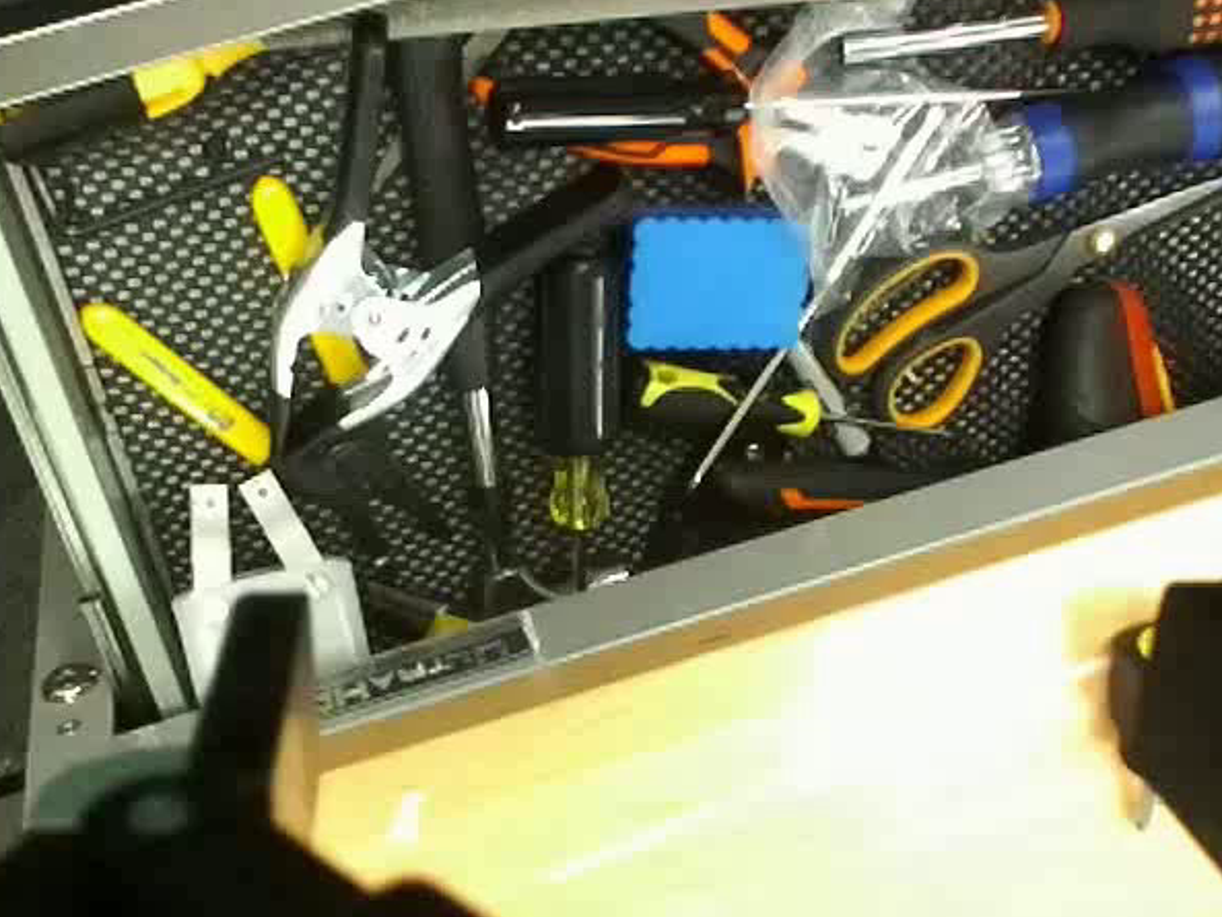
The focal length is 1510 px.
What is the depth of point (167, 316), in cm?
54.4
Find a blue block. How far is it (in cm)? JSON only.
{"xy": [716, 260], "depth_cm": 55.6}
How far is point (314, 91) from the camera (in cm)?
52.1
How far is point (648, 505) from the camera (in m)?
0.62
